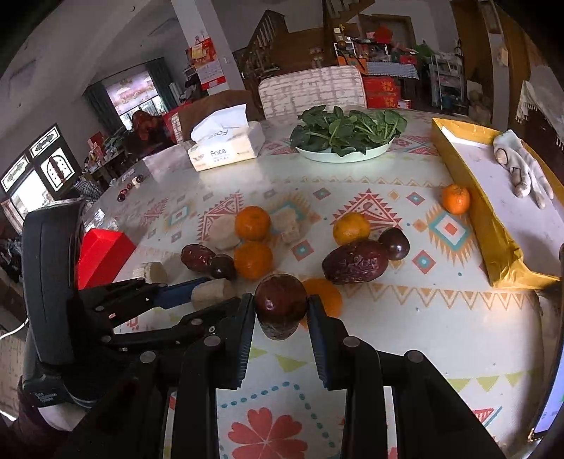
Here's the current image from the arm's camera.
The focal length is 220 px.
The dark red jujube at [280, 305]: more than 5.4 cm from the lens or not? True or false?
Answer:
True
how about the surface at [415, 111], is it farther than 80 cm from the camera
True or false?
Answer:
False
